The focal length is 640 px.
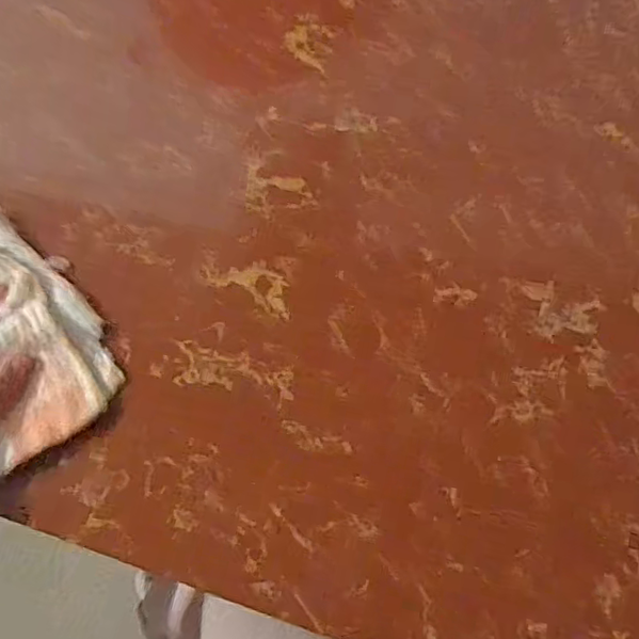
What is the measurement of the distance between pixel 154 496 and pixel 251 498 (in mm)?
62

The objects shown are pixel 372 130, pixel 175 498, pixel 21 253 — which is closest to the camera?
pixel 175 498

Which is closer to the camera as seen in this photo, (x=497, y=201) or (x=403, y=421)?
(x=403, y=421)

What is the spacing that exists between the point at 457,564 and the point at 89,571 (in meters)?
0.277

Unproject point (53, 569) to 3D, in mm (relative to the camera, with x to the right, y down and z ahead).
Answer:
(-193, 181, 453)

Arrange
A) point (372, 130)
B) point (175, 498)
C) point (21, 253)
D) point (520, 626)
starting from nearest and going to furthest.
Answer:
1. point (520, 626)
2. point (175, 498)
3. point (21, 253)
4. point (372, 130)

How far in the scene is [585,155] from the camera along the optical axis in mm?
509

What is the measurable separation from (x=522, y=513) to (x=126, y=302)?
0.980ft

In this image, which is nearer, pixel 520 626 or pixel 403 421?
pixel 520 626

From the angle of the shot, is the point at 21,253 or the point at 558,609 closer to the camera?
the point at 558,609

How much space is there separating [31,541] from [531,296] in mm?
391

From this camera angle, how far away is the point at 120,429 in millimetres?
415

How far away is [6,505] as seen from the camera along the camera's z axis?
1.282ft

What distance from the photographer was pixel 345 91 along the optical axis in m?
0.550

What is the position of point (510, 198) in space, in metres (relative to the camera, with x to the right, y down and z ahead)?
(0.143, -0.090, 0.491)

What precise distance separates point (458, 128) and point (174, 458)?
341mm

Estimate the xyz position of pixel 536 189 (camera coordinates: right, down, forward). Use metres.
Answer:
(0.163, -0.098, 0.496)

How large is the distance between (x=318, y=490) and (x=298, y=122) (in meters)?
0.300

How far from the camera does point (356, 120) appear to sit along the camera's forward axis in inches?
21.02

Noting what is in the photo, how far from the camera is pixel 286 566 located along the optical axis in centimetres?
37.7

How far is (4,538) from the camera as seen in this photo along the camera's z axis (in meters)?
0.424

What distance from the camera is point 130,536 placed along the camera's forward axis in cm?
38.9

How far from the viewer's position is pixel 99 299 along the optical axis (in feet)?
1.487
